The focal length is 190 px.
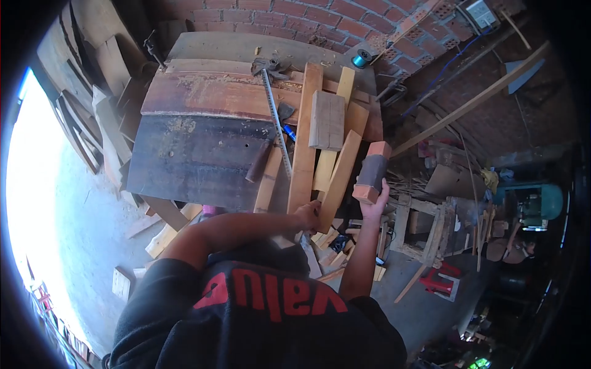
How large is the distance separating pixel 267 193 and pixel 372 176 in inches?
11.88

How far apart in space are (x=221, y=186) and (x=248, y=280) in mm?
383

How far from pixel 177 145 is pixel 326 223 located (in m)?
0.52

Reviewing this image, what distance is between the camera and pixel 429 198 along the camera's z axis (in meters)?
1.27

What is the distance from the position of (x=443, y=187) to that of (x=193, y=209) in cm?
192.5

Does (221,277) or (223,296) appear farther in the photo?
(221,277)

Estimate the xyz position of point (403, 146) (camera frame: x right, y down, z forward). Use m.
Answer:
(0.757, -0.270, 1.154)

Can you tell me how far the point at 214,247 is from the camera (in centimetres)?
28.8

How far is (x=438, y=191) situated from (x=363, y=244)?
126.7 centimetres

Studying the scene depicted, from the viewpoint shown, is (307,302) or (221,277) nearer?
(221,277)

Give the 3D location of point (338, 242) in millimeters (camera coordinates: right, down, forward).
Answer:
(321, 427, 1355)

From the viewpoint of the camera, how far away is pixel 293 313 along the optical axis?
0.686 feet

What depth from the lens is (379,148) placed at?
493mm

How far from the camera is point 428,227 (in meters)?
1.27

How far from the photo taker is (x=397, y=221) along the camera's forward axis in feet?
4.82

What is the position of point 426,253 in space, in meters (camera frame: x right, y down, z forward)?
(0.948, 0.496, 1.066)

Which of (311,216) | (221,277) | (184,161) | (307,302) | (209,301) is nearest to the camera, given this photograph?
(209,301)

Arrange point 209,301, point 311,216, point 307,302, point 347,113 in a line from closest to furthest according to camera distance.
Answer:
point 209,301
point 307,302
point 311,216
point 347,113

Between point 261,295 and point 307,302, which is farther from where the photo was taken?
point 307,302

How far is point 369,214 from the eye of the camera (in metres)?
0.48

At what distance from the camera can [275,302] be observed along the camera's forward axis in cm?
20.6

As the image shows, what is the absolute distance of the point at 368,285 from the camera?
410 mm

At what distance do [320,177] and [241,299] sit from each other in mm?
450
